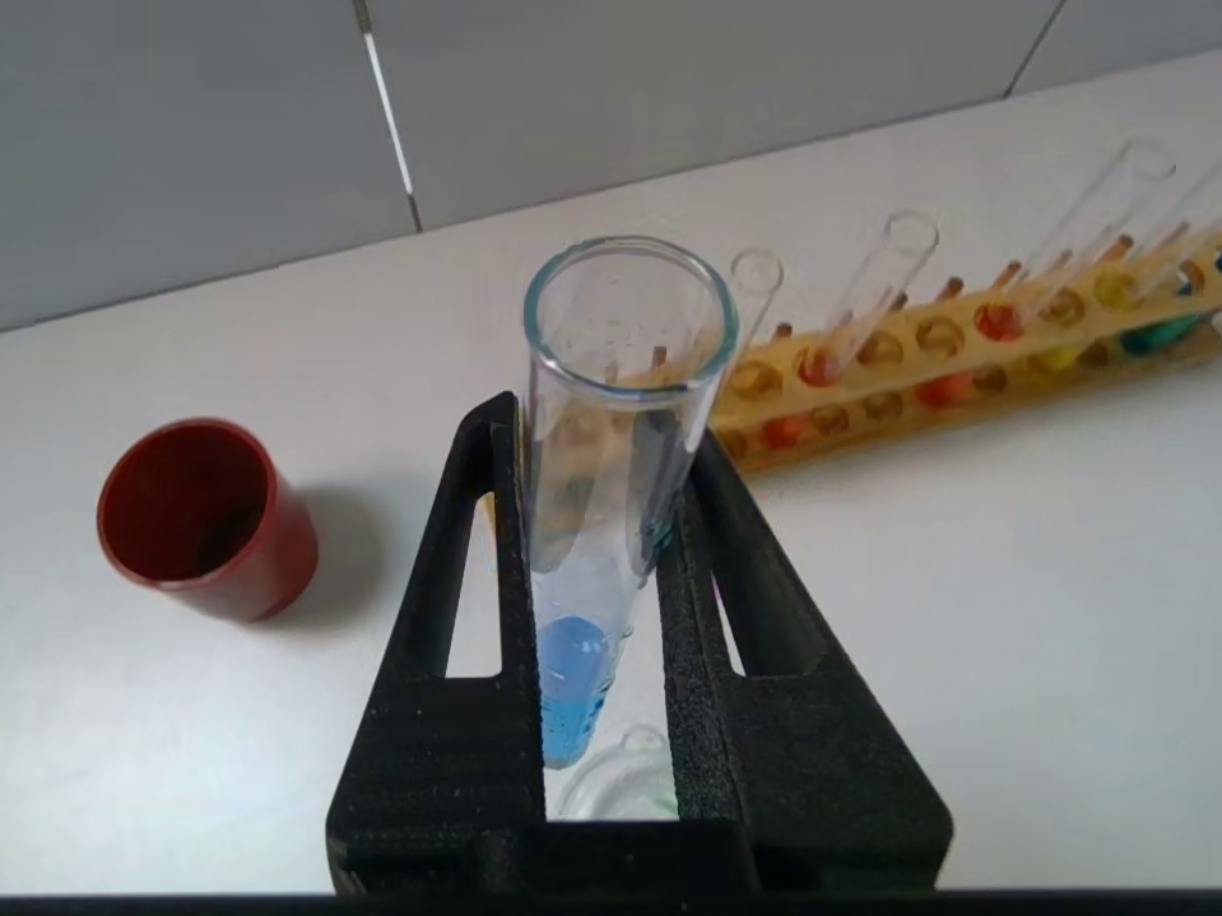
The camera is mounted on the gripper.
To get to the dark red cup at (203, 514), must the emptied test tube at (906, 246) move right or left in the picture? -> left
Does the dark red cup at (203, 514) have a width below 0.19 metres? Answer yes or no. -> yes
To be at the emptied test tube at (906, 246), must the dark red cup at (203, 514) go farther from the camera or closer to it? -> closer
